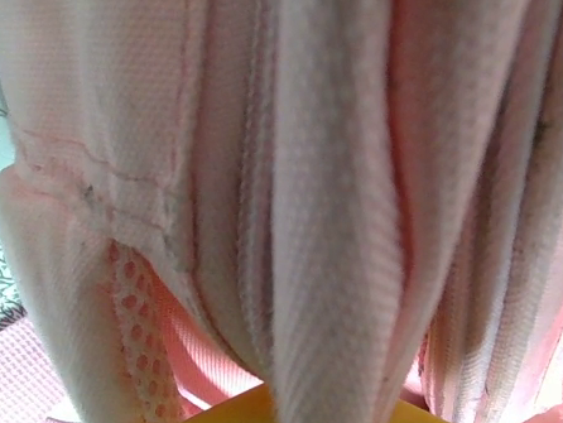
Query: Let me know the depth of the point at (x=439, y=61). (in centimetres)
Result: About 5.8 centimetres.
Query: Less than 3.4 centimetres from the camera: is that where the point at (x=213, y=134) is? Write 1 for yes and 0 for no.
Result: 0
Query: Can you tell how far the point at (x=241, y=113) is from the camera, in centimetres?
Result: It's about 6.8 centimetres away.
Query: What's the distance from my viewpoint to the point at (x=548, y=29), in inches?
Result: The camera is 2.7 inches from the point at (x=548, y=29).
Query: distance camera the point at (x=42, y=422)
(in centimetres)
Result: The point at (x=42, y=422) sits about 14.2 centimetres away.
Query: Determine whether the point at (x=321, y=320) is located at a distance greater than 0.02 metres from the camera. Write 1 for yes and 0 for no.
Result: 1
